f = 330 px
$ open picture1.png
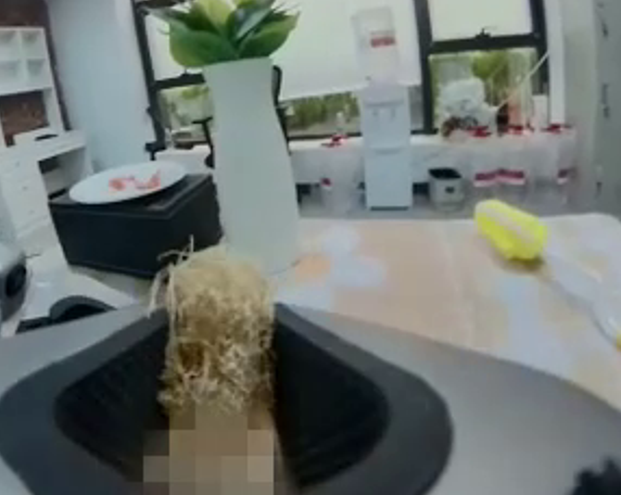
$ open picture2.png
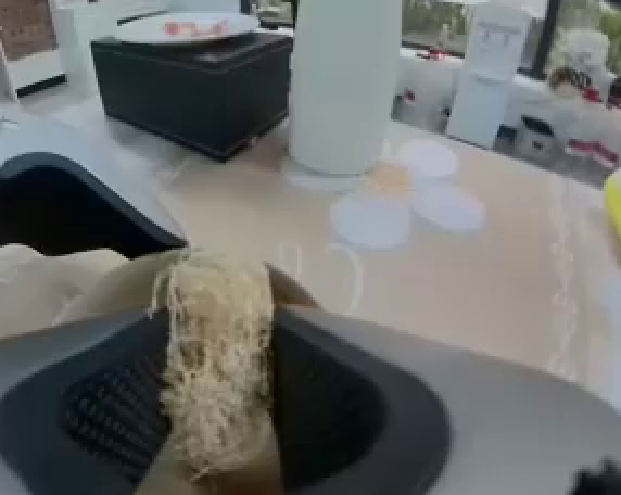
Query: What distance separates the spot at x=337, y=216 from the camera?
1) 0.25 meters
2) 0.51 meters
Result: 1)
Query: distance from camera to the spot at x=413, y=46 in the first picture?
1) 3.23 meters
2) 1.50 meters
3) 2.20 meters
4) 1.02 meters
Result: 3)
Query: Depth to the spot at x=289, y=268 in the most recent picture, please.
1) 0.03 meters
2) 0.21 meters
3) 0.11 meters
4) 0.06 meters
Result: 2)
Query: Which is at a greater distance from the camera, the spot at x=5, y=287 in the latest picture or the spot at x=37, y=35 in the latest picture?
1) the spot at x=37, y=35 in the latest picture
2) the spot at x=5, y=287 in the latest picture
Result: 1)
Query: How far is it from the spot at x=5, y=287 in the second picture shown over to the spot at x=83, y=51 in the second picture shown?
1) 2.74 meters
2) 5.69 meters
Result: 1)
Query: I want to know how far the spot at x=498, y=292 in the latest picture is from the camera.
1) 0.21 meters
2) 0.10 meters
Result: 1)
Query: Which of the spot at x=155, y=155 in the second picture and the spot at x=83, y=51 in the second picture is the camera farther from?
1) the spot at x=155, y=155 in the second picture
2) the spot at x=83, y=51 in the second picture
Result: 2)
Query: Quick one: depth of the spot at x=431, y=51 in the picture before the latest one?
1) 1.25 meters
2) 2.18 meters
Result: 2)
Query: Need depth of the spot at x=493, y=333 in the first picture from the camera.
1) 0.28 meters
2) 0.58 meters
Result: 1)
